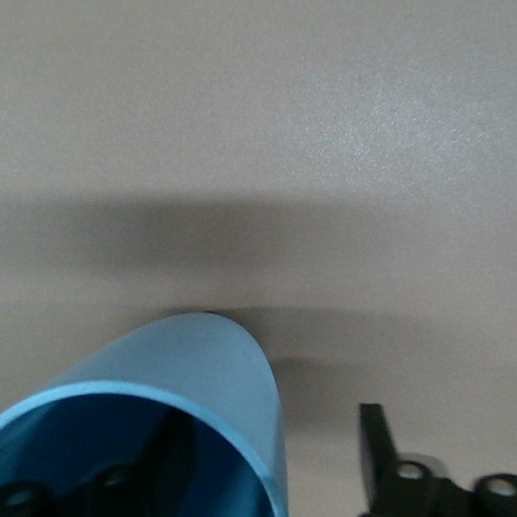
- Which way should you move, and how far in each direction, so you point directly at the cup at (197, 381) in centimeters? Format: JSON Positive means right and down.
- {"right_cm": -1.9, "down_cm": -2.8}
